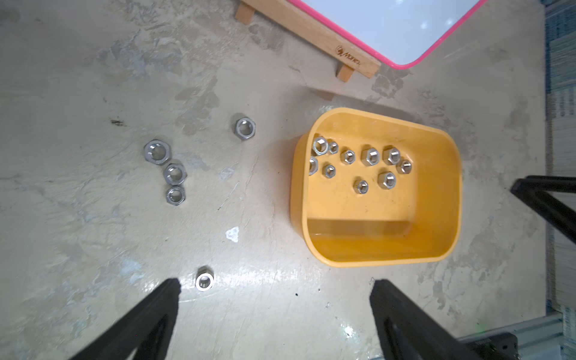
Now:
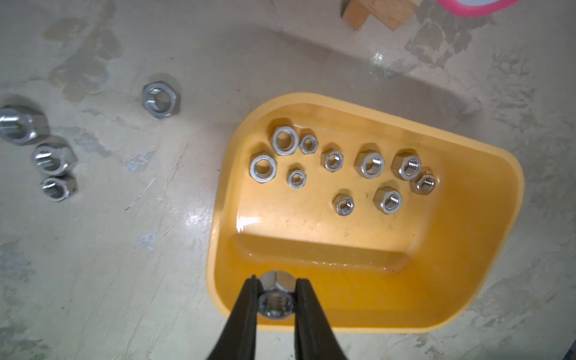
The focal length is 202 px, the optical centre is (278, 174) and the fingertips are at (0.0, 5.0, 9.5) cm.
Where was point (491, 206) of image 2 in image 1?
[446, 166]
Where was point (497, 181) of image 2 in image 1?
[445, 153]
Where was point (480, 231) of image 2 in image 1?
[446, 184]
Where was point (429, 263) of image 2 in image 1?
[425, 221]
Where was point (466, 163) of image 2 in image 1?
[424, 145]
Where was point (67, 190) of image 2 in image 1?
[183, 196]
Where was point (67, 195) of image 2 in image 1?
[182, 200]
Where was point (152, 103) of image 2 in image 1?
[241, 130]
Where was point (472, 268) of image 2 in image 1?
[450, 209]
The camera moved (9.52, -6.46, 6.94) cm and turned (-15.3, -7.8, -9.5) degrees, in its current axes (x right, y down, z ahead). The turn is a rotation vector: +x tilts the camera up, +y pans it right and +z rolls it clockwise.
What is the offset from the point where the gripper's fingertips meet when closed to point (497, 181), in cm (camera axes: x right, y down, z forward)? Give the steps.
Match in image 1: (445, 153)
Lens distortion: small
Corrected for the turn = (445, 153) rotated by (15.3, 7.8, 9.5) degrees = (515, 126)
Parallax in y = 126 - 181 = -55 px
Pixels from centre = 126 - 174 = -48 px
Depth = (focal length * move down - pixels from centre * move ahead) / parallax = (202 * (-6.46) - (-48) * 6.94) / (-55) = (-1304.92 - (-333.12)) / (-55) = -971.8 / (-55) = 17.7 cm
Right of the camera = (x - centre x) * depth / focal length = (497 - 278) * 17.7 / 202 = 19.2 cm
Down from the camera = (y - centre y) * depth / focal length = (181 - 174) * 17.7 / 202 = 0.6 cm
From the fingertips = (right, down, depth) - fingertips = (19.2, 0.6, 17.7) - (0.0, 5.0, 9.5) = (19.2, -4.4, 8.2) cm
Between the fingers? no
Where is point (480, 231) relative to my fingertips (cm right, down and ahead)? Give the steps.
Match in image 1: (446, 184)
Lens distortion: small
Corrected for the turn = (446, 184) rotated by (15.3, 7.8, 9.5) degrees = (500, 162)
Parallax in y = 162 - 231 = -69 px
Pixels from centre = 162 - 174 = -12 px
Depth = (focal length * move down - pixels from centre * move ahead) / parallax = (202 * (-6.46) - (-12) * 6.94) / (-69) = (-1304.92 - (-83.28)) / (-69) = -1221.64 / (-69) = 17.7 cm
Right of the camera ~ 17.8 cm
Down from the camera ~ 4.7 cm
From the fingertips = (right, down, depth) - fingertips = (17.8, 4.7, 17.7) - (0.0, 5.0, 9.5) = (17.8, -0.3, 8.2) cm
Between the fingers? no
